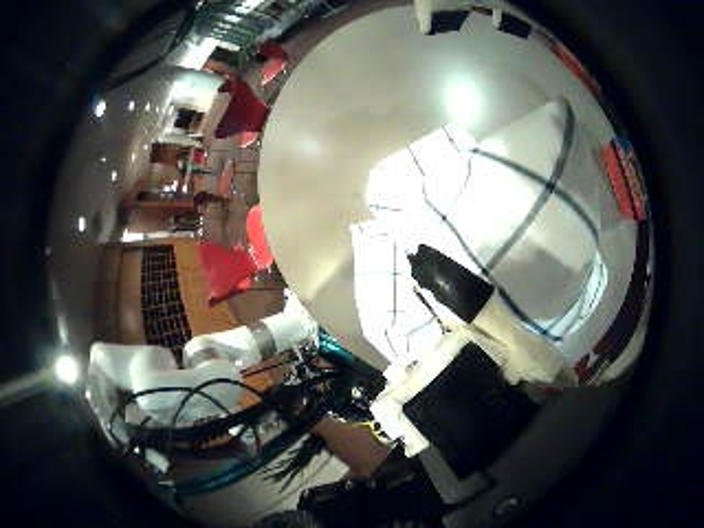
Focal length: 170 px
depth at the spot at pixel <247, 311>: 88.1 inches
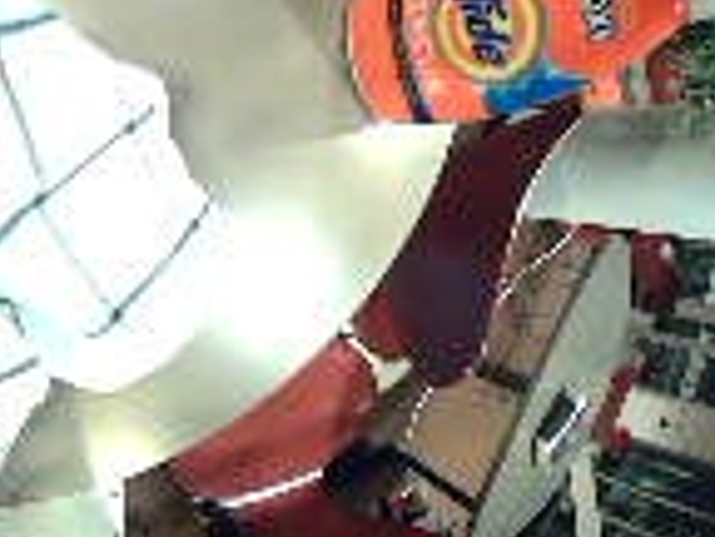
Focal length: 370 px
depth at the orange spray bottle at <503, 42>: 7.0 inches
